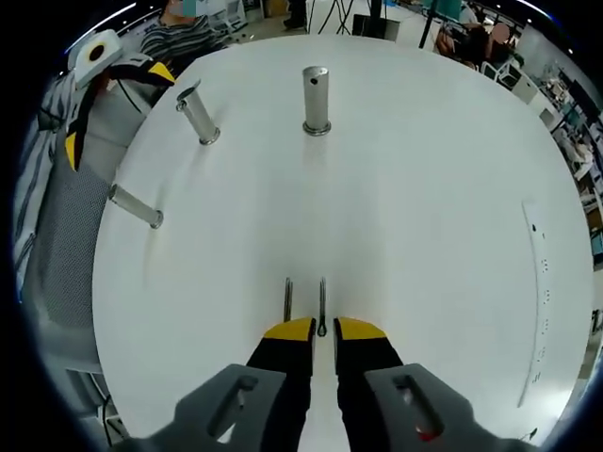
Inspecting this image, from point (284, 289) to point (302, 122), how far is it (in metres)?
0.153

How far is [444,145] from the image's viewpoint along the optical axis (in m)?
0.168

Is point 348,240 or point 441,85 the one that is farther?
point 441,85

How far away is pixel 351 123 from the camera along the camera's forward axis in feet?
0.573

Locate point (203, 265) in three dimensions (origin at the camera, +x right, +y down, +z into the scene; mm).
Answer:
(-85, 26, 134)

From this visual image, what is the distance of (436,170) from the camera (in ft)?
0.516

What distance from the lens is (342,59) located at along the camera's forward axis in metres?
0.229

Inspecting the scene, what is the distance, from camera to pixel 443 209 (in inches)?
5.70

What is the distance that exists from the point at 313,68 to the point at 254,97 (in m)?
0.121

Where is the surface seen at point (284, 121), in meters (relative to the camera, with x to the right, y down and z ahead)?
(-0.031, -0.109, 0.177)

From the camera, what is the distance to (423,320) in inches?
4.65

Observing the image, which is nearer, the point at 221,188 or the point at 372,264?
the point at 372,264

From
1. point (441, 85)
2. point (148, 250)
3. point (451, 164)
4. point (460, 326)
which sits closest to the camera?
point (460, 326)

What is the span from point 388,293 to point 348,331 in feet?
0.158

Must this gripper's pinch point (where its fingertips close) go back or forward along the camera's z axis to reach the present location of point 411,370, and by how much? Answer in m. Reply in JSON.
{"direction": "back", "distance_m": 0.072}

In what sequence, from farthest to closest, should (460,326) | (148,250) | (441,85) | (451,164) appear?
1. (441,85)
2. (451,164)
3. (148,250)
4. (460,326)

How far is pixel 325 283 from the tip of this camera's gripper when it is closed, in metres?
0.027

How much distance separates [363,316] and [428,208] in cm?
10.0

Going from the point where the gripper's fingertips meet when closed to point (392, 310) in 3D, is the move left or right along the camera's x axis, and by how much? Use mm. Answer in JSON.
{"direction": "right", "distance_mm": 49}

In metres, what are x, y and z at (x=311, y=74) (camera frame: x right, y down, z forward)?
(-0.002, -0.110, 0.110)

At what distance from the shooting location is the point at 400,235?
138 mm

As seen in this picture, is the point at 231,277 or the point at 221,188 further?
the point at 221,188

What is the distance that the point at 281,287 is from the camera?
0.423ft

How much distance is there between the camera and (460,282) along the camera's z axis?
125 mm

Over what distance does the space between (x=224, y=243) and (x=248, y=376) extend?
104 mm

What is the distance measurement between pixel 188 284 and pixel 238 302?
4.6 centimetres

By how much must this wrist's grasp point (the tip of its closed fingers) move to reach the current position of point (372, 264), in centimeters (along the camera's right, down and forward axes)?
(3.6, -3.9, 0.7)
